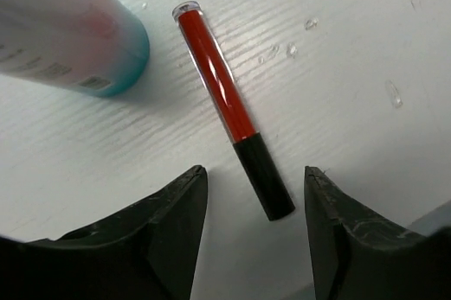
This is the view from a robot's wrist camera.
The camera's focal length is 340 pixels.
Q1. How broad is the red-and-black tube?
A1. 13 millimetres

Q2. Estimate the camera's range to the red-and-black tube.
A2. 155 millimetres

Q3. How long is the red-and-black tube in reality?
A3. 111 millimetres

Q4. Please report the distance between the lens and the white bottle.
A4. 93 millimetres

